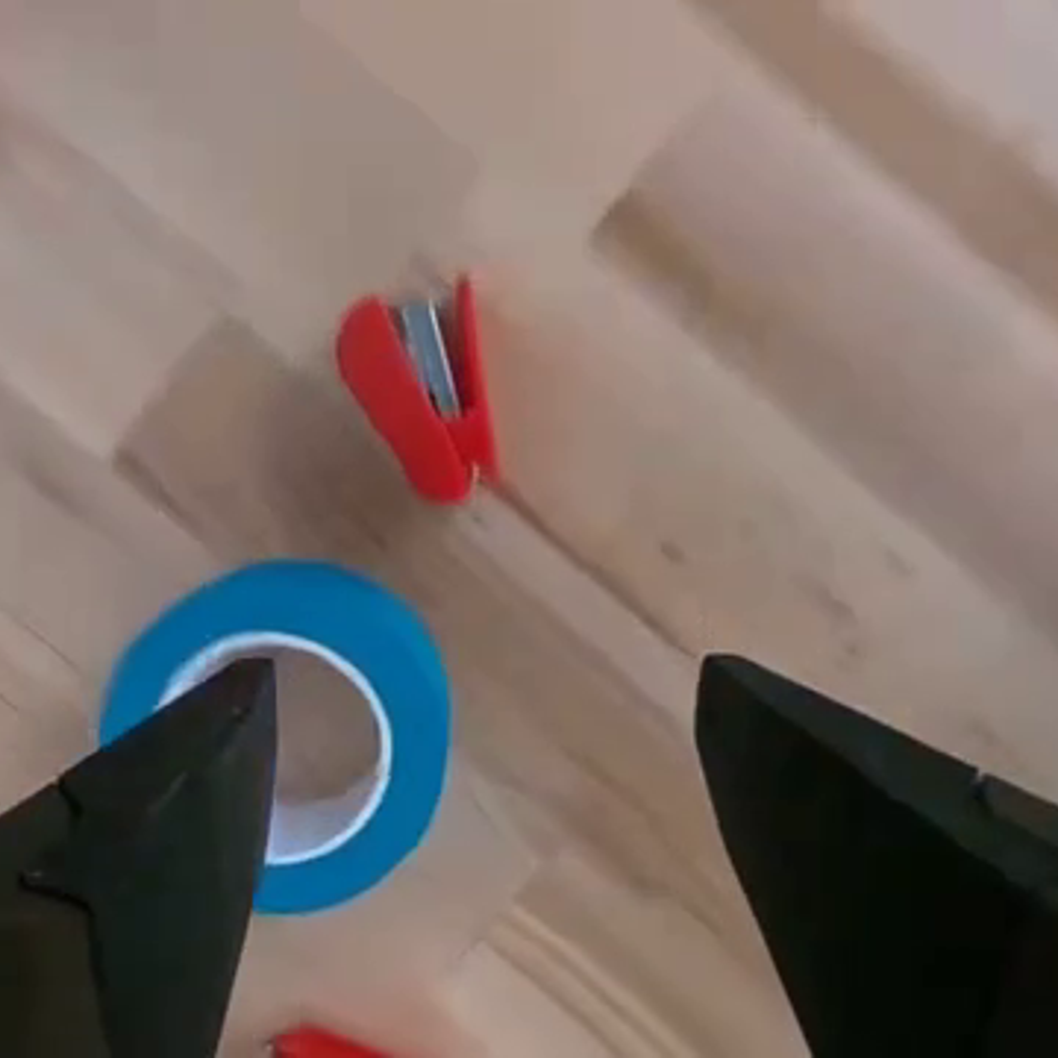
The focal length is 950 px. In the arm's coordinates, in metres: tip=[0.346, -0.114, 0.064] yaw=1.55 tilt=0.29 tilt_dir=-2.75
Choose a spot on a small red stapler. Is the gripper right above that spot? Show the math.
Small red stapler: pixel (421, 389)
Where the gripper would land: (513, 590)
Gap right in the picture ≈ -0.016 m
Gap up in the picture ≈ 0.037 m
Picture right, in the arm's axes = (cos(yaw), sin(yaw)) = (cos(1.55), sin(1.55)) = (0.021, 1.000)
Picture up, in the arm's axes = (-sin(yaw), cos(yaw)) = (-1.000, 0.021)
Move = gap right · picture right + gap up · picture up = -0.016 · (0.021, 1.000) + 0.037 · (-1.000, 0.021) = (-0.037, -0.015) m
Target = tip + move = (0.346, -0.114) + (-0.037, -0.015) = (0.309, -0.129) m
Distance to move = √((-0.037)² + (-0.015)²) = 0.040 m
Lined up (within 0.02 m)? 0.040 ≥ 0.02, so no
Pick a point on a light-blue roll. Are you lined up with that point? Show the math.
Light-blue roll: pixel (380, 662)
Where the gripper would land: (513, 590)
Gap right in the picture ≈ -0.022 m
Gap up in the picture ≈ -0.009 m
Picture right, in the arm's axes = (cos(yaw), sin(yaw)) = (cos(1.55), sin(1.55)) = (0.021, 1.000)
Picture up, in the arm's axes = (-sin(yaw), cos(yaw)) = (-1.000, 0.021)
Move = gap right · picture right + gap up · picture up = -0.022 · (0.021, 1.000) + (-0.009) · (-1.000, 0.021) = (0.009, -0.022) m
Target = tip + move = (0.346, -0.114) + (0.009, -0.022) = (0.355, -0.136) m
Distance to move = √(0.009² + (-0.022)²) = 0.024 m
Lined up (within 0.02 m)? 0.024 ≥ 0.02, so no
